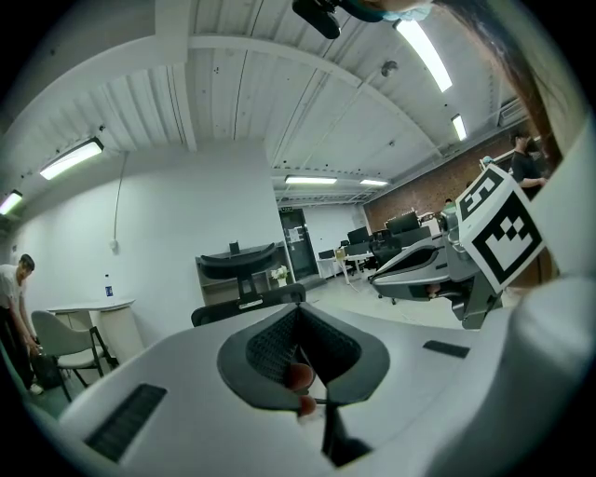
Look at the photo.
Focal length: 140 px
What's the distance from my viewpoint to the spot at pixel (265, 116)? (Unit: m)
1.48 m.
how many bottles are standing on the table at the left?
there is one bottle on that table.
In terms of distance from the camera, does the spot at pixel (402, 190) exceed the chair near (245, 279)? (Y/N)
Y.
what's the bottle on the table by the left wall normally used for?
it's normally used for holding something to drink.
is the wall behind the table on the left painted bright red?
no, the wall behind that table is white.
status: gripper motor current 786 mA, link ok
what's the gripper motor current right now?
786 mA
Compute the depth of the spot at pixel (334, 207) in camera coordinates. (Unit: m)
5.40 m.
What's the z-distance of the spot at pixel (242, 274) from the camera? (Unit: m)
0.50 m.
